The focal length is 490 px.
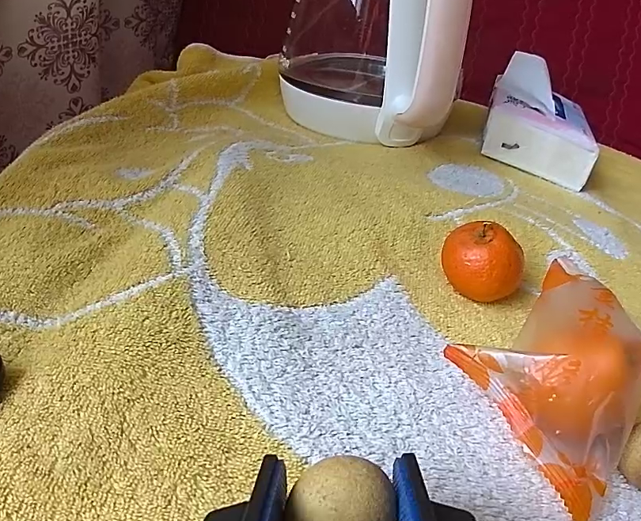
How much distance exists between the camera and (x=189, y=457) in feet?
0.46

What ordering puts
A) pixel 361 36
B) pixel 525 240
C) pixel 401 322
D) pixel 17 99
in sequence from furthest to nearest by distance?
pixel 17 99 → pixel 361 36 → pixel 525 240 → pixel 401 322

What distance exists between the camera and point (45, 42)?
1.745 ft

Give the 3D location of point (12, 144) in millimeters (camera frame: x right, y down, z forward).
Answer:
(-425, -179, 568)

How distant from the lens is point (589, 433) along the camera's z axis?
13.4 centimetres

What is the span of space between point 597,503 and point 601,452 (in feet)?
0.06

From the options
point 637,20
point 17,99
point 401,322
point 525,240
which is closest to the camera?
point 401,322

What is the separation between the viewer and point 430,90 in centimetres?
29.8

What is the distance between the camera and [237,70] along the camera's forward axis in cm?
40.3

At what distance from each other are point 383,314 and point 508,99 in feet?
0.83

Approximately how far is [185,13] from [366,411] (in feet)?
3.35

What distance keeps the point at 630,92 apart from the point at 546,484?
3.037ft

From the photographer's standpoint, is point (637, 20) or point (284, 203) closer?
point (284, 203)

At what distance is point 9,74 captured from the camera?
0.52 m

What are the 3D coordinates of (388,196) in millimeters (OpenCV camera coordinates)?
(40, -38, 282)

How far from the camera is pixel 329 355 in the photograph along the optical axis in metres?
0.18

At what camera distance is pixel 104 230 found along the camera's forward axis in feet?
0.76

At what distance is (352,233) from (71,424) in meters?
0.16

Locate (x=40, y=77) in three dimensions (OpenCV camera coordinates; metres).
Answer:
(-0.376, -0.265, 0.553)

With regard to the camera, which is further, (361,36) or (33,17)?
(33,17)

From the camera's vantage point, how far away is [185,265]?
0.21 m

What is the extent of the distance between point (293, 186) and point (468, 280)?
0.12 metres

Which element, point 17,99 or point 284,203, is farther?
point 17,99
